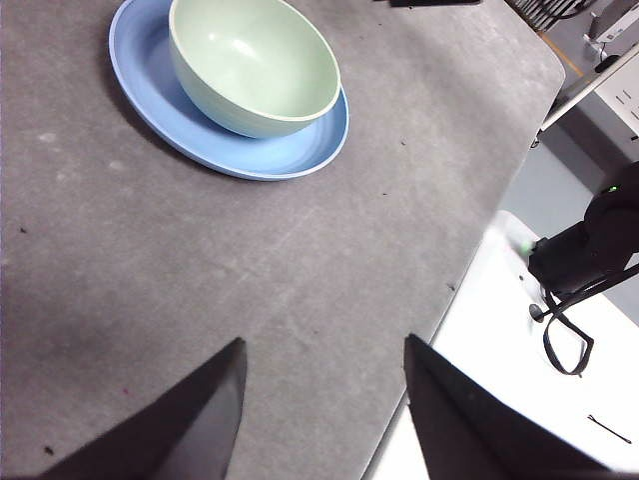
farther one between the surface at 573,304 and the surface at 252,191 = the surface at 573,304
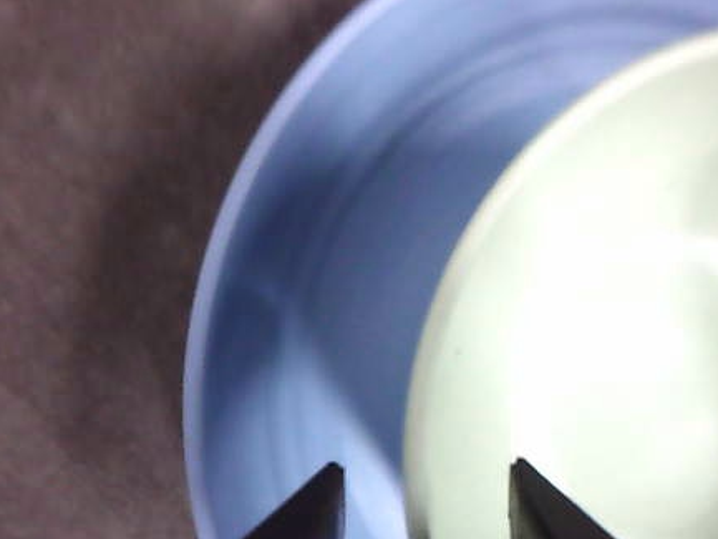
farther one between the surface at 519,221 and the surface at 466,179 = the surface at 466,179
